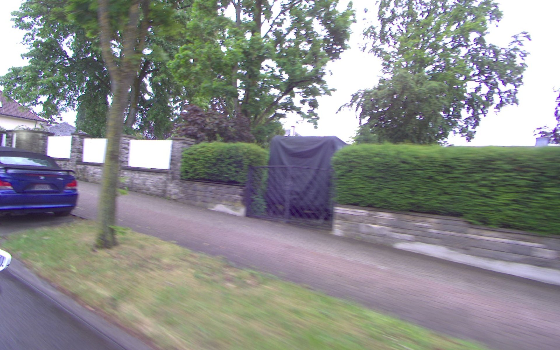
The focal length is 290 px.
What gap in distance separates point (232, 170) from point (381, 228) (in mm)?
4613

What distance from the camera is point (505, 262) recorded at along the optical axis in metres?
5.39

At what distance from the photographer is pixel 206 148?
9.68m

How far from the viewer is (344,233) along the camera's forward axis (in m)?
7.02

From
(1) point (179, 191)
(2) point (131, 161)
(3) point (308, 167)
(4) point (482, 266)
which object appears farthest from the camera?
(2) point (131, 161)

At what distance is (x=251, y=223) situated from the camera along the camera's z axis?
767cm

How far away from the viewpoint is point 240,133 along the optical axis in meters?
12.3

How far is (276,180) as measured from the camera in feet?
29.8

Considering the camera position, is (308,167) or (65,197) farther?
(308,167)

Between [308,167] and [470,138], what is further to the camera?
[470,138]

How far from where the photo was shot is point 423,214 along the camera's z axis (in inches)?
241

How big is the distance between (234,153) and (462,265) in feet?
21.1

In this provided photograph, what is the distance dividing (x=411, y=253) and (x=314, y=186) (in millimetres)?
3218

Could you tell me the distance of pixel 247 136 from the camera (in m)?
13.5

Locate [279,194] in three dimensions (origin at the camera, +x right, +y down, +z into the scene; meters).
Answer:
(-0.05, 0.35, 8.99)

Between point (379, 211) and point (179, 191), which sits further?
point (179, 191)

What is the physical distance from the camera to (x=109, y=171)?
431 centimetres

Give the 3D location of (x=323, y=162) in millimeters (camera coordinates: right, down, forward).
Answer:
(1213, -556, 8328)

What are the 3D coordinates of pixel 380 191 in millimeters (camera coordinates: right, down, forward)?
(2237, 183, 6512)

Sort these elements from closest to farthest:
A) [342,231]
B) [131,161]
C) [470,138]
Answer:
[342,231], [131,161], [470,138]

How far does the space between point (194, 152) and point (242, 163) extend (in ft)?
6.97

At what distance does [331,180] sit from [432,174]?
242 cm

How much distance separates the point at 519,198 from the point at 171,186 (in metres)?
9.56
